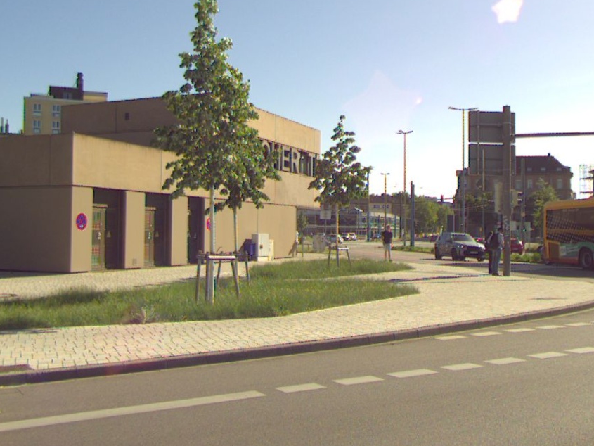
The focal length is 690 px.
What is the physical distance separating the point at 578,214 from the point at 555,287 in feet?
64.3

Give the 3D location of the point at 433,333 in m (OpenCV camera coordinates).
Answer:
(1.93, 1.50, 9.87)

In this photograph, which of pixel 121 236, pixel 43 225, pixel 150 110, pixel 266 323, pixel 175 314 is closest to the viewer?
pixel 266 323

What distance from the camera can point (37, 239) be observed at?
23570 millimetres

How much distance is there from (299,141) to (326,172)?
45.3ft

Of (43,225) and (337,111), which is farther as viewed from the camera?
(337,111)

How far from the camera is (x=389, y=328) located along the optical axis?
32.7ft

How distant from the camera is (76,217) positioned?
2347 cm

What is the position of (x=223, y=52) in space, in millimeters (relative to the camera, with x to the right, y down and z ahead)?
(-1462, -3272, 13721)

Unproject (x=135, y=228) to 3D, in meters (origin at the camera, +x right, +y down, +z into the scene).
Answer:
(-6.19, 0.20, 26.40)

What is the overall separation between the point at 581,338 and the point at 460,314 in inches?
85.9

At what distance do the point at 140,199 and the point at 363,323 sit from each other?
59.3 feet

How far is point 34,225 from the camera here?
23638 mm

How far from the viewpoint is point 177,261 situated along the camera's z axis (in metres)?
28.0

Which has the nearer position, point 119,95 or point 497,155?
point 497,155

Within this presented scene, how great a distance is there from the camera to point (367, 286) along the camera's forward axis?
16842 millimetres

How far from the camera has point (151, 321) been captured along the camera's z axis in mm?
10736

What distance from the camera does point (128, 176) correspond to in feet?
85.1

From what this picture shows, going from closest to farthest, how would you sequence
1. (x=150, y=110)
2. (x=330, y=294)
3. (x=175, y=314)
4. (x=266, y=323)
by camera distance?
(x=266, y=323)
(x=175, y=314)
(x=330, y=294)
(x=150, y=110)

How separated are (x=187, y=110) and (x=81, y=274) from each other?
920 cm

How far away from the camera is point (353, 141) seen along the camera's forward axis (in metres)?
26.8

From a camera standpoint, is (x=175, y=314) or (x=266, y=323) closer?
(x=266, y=323)

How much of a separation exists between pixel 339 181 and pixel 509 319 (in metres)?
15.5
